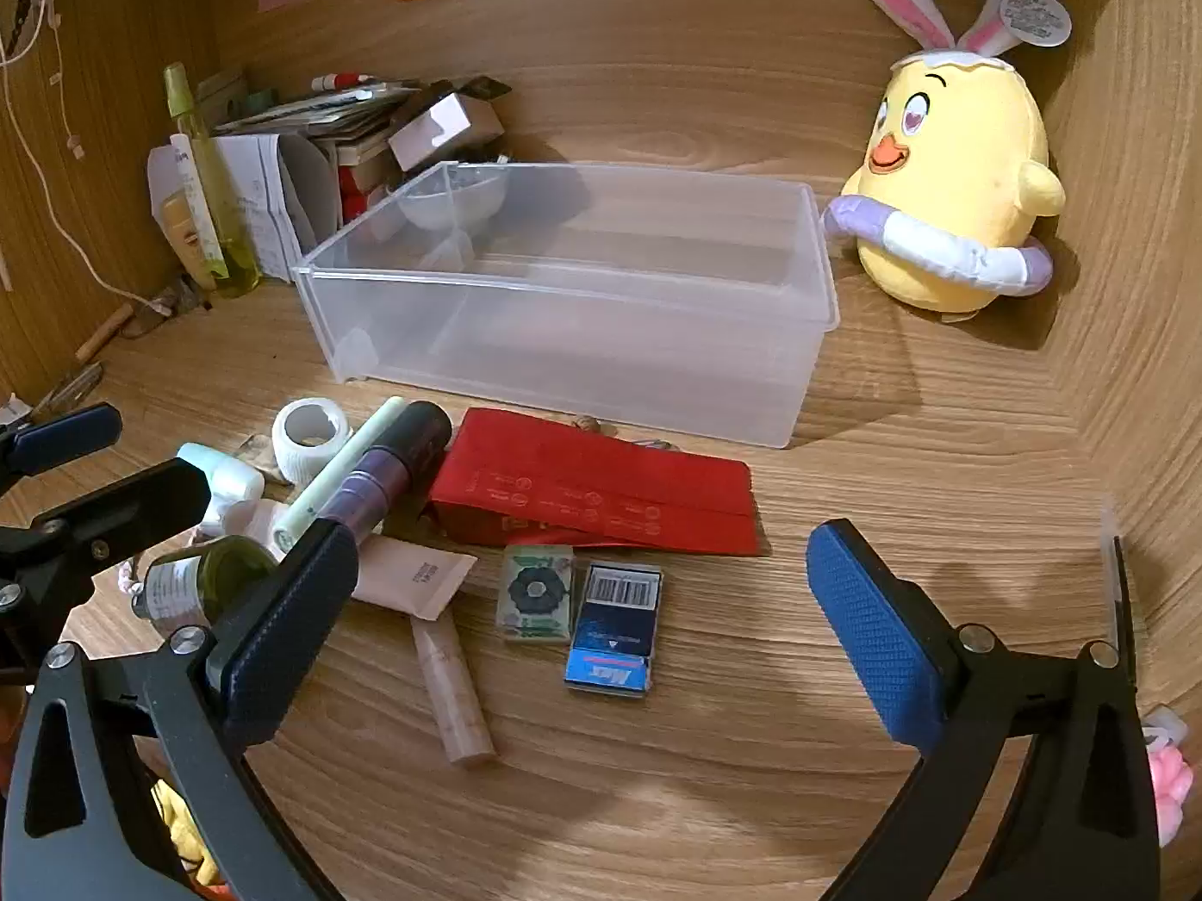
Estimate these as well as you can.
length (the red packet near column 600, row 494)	128 mm
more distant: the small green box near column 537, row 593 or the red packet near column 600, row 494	The red packet
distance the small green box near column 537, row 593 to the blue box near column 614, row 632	30 mm
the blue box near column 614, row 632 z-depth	163 mm
